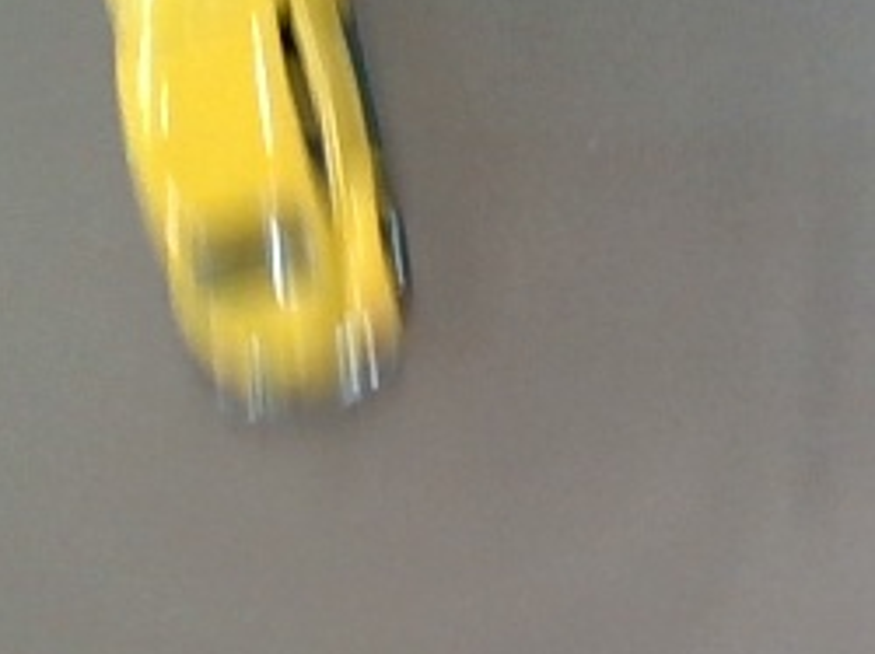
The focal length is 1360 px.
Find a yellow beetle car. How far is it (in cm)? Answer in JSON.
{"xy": [253, 148], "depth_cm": 23.9}
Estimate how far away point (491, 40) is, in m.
0.286
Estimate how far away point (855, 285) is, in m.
0.273
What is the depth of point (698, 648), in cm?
27.6
